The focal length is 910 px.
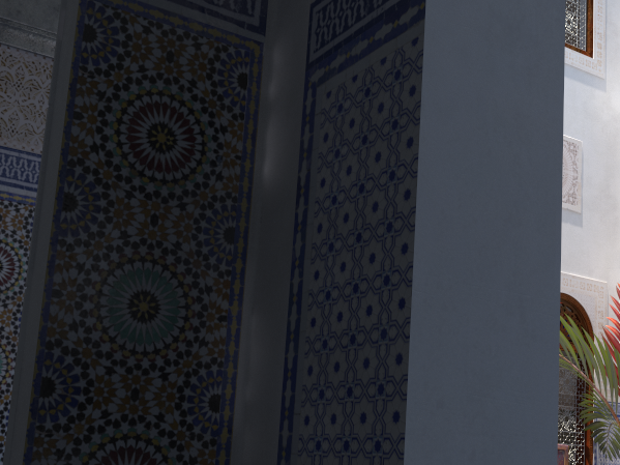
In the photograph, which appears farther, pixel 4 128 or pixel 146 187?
pixel 4 128

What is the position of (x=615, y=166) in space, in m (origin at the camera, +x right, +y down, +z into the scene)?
(2.31, -0.50, 6.77)

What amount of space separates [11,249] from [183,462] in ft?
3.87

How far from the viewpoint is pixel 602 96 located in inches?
269

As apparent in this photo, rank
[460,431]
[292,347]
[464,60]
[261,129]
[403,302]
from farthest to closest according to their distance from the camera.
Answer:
[261,129] → [292,347] → [403,302] → [464,60] → [460,431]

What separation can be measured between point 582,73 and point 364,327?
6258 millimetres

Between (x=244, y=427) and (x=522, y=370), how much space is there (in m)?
0.60

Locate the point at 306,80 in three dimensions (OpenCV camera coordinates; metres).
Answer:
(0.00, -0.20, 1.21)

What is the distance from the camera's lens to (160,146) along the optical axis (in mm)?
1243

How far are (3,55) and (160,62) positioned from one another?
3.80 ft

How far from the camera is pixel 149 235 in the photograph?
47.6 inches

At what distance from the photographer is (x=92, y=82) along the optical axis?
3.98 ft

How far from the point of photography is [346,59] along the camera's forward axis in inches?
44.3

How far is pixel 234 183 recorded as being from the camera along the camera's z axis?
1.29 m

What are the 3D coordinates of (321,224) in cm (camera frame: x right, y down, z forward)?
(1, -1, 110)

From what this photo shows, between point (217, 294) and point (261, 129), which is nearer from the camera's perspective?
point (217, 294)

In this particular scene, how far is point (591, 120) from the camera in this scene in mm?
6729

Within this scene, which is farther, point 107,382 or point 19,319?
point 19,319

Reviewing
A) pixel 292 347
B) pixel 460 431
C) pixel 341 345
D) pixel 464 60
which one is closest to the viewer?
pixel 460 431

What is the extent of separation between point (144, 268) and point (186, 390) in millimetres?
169

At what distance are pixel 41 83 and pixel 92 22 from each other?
3.76 ft

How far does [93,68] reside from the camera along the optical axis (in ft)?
4.00

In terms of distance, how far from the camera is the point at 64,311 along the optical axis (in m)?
1.14
